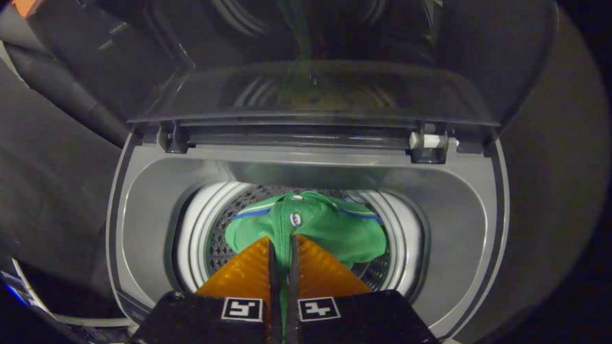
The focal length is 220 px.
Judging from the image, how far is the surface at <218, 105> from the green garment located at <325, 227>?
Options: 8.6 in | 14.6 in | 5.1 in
5.1 in

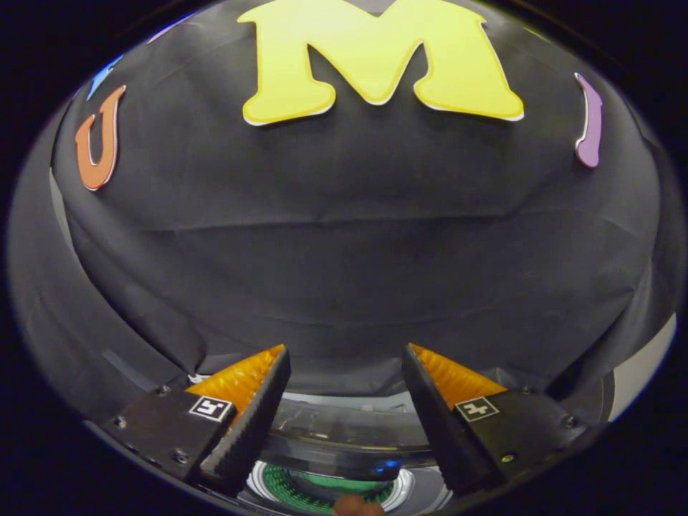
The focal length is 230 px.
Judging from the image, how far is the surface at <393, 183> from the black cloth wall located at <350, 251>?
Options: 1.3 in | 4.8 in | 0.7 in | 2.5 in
4.8 in

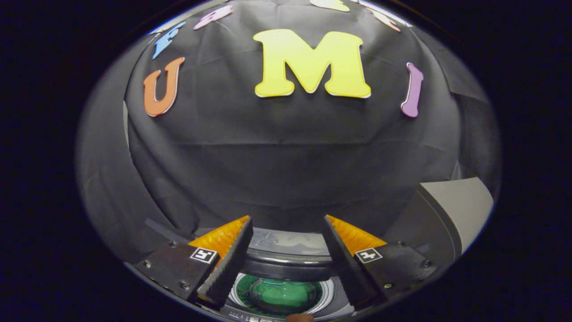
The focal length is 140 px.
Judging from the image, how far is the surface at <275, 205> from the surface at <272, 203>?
0.4 in

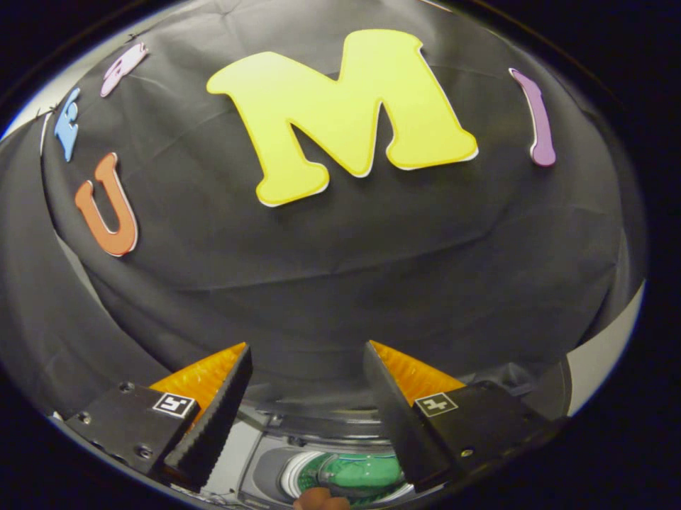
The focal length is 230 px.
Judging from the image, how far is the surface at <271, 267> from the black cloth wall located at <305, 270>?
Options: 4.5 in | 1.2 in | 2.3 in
2.3 in

